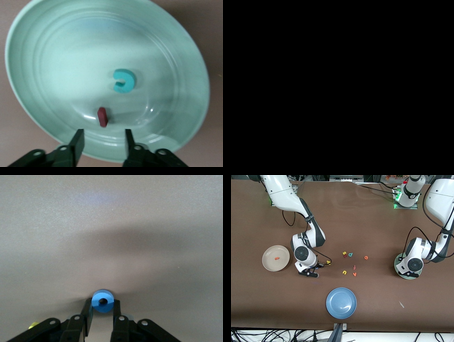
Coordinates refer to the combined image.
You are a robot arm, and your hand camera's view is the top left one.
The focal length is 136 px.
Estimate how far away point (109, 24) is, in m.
0.108
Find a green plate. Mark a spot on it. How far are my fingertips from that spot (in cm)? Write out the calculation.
Where the fingertips would meet: pixel (103, 136), depth ~ 16.4 cm
Green plate: pixel (42, 62), depth ~ 14.2 cm
Ahead = object depth - fingertip depth = 14.2 - 16.4 = -2.2 cm
Right of the fingertips ~ -6.4 cm
Down from the fingertips ~ -8.6 cm
Distance = sqrt(ahead**2 + right**2 + down**2) = sqrt((-2.2)**2 + (-6.4)**2 + (-8.6)**2) = 10.9 cm
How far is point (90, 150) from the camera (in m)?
0.186
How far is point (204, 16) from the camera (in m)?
0.101
